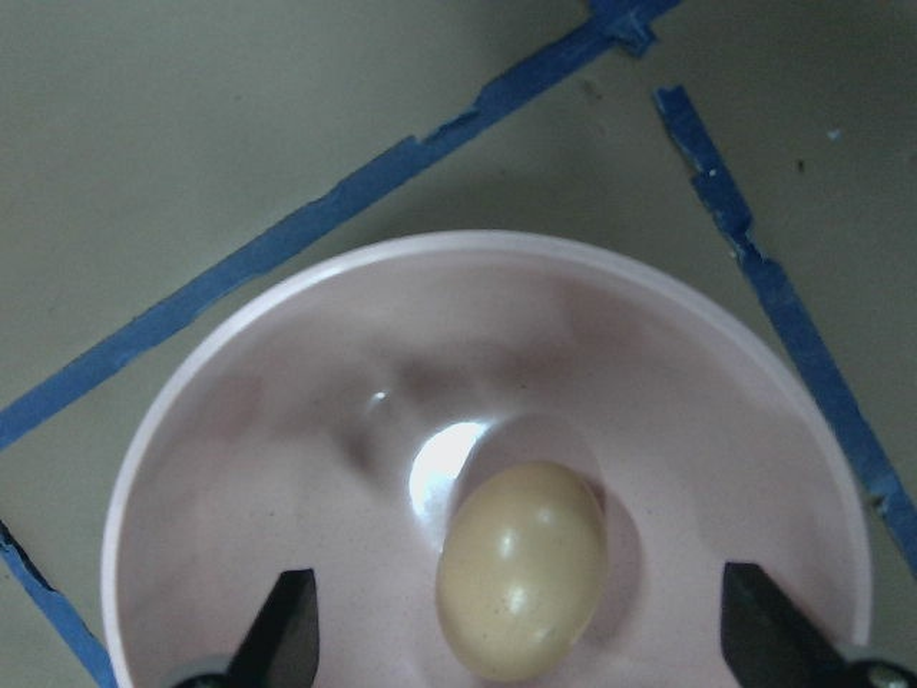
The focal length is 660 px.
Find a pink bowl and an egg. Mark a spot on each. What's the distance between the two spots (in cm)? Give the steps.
Pink bowl: at (287, 429), depth ≈ 17.1 cm
Egg: at (520, 565), depth ≈ 15.8 cm
Gap across the image ≈ 6.7 cm
Depth gap = 17.1 - 15.8 = 1.3 cm
Distance = sqrt(gap across the image^2 + depth gap^2) = sqrt(6.7^2 + 1.3^2) = 6.8 cm
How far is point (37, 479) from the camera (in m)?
0.199
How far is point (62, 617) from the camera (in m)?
0.206
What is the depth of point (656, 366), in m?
0.163
